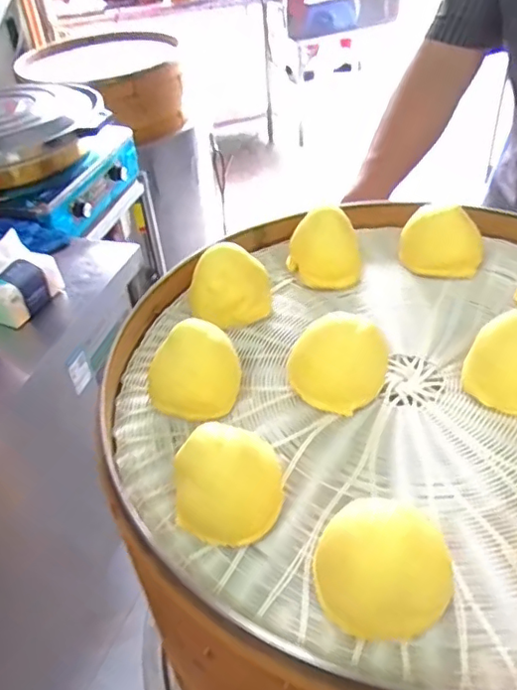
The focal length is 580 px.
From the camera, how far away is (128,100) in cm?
153.4

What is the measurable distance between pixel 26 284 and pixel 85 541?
0.501 meters

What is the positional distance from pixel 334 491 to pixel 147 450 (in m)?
0.147

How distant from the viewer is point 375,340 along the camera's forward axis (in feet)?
1.477

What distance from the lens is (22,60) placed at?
169.1 centimetres

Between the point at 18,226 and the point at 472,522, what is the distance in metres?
1.020

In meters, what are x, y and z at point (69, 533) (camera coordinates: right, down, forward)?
(-0.346, 0.345, 1.028)

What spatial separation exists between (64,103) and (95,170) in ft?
0.697

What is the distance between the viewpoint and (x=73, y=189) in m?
1.256

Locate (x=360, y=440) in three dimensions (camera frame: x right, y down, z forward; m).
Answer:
(0.077, 0.072, 0.441)

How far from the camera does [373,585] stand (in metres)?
0.306

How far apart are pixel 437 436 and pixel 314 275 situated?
20.9 centimetres

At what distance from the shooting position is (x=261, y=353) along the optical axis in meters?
0.525

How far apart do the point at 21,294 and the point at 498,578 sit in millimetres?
783

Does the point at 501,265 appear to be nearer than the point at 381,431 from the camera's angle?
No

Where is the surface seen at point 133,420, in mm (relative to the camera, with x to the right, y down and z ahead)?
(-104, 63, 471)

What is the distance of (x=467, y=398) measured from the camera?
0.465 metres

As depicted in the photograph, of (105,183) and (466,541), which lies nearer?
(466,541)

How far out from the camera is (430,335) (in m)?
0.528

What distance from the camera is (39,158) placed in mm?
1231

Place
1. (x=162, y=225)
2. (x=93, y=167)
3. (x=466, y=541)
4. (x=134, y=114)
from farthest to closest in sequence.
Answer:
(x=162, y=225)
(x=134, y=114)
(x=93, y=167)
(x=466, y=541)

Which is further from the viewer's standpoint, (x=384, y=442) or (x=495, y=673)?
(x=384, y=442)

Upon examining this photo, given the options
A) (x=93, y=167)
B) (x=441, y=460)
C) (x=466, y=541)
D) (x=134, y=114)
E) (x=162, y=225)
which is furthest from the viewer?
(x=162, y=225)
